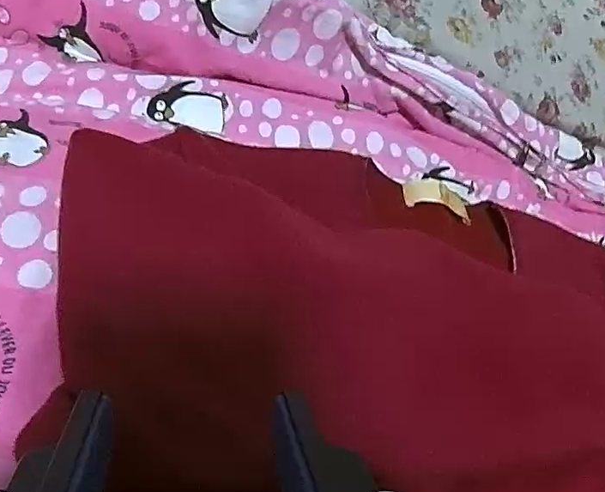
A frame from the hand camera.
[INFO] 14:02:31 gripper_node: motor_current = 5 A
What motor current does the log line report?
5 A

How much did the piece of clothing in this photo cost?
The photo can't show that.

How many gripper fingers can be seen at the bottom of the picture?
Two

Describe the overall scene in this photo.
A dark red garment with a pale tag at its neckline is spread out on pink fabric printed with penguins and white dots. A pale surface with a flower pattern shows in the upper right corner. Two dark gripper fingers reach in from the bottom edge.

What distance is point [371, 403] from the camera at? Tell me briefly.
The photo places point [371, 403] at a depth of 177 mm.

